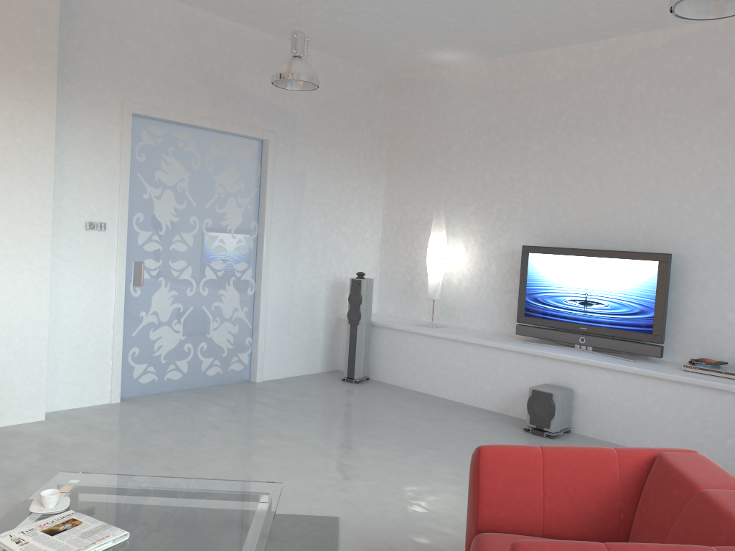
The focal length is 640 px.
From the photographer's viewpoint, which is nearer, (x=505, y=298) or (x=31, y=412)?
(x=31, y=412)

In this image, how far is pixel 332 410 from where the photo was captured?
18.5ft

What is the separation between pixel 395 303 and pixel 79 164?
383 cm

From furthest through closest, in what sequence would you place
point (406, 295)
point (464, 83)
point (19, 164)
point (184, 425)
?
point (406, 295) → point (464, 83) → point (184, 425) → point (19, 164)

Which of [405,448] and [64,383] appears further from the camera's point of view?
[64,383]

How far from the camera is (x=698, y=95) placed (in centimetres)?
531

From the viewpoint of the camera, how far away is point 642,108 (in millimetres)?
5621

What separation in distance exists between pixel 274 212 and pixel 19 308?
2.62 meters

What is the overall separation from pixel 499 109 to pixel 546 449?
4.69 meters

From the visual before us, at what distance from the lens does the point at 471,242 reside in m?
6.84

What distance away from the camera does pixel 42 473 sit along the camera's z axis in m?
3.83

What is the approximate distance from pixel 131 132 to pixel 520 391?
412 centimetres

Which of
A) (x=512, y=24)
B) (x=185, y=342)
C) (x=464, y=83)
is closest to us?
(x=512, y=24)

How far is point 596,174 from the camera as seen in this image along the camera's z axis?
232 inches

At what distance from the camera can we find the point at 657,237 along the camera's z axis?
5529 mm

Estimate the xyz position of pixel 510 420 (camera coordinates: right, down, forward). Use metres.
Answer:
(1.28, 1.29, 5.69)

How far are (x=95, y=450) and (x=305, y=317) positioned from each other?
3.01 metres

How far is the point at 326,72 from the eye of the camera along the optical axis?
689 cm

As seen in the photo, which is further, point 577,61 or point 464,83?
point 464,83

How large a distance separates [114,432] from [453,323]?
146 inches

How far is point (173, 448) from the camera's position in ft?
14.5

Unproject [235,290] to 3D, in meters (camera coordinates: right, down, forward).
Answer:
(-1.32, 0.15, 6.38)

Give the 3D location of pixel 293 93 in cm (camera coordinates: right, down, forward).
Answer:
(-77, -188, 659)
